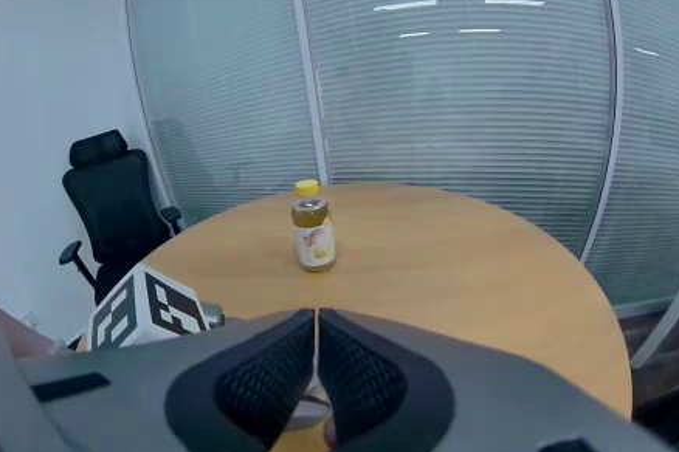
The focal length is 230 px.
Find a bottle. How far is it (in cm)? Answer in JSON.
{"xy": [309, 212], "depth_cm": 39.5}
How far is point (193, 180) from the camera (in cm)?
122.6
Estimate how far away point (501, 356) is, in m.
0.056
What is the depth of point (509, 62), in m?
0.544
